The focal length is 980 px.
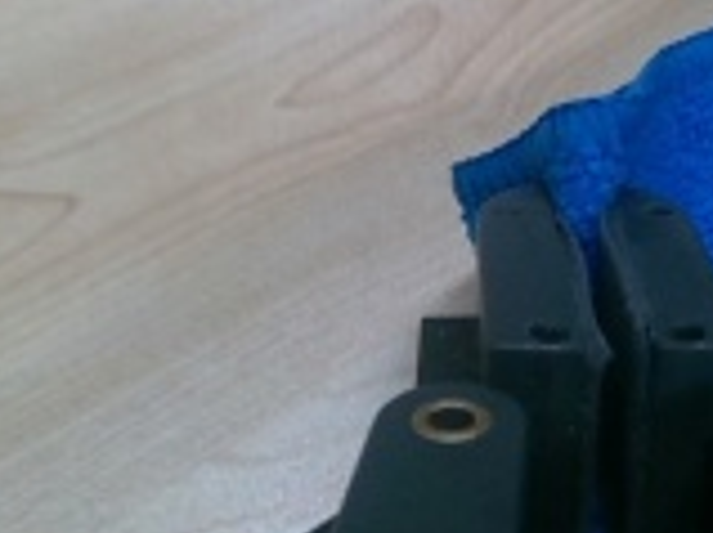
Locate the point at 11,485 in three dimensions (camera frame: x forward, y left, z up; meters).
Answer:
(0.141, 0.047, -0.030)

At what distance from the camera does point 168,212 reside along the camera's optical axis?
16.1cm

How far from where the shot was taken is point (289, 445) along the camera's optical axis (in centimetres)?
14.4

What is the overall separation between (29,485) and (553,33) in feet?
0.386

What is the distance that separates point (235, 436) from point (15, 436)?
0.030m

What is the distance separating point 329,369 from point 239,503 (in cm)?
2.3

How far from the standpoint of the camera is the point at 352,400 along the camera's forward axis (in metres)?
0.147

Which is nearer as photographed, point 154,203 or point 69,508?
point 69,508

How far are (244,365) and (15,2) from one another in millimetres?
83

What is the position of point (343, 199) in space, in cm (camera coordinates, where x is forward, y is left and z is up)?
(16.3, 0.2, 1.1)

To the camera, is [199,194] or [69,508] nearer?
[69,508]

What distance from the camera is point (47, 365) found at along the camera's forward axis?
0.149 m

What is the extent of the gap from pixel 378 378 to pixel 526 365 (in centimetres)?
7.4

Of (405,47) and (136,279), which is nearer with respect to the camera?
(136,279)

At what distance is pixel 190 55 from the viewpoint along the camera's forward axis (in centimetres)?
17.6

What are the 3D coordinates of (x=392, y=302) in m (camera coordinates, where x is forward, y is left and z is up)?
(0.154, -0.006, -0.006)

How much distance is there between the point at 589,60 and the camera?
17.8 centimetres

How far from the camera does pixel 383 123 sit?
17.0cm

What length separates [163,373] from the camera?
5.86 inches

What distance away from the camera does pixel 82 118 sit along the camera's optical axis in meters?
0.169
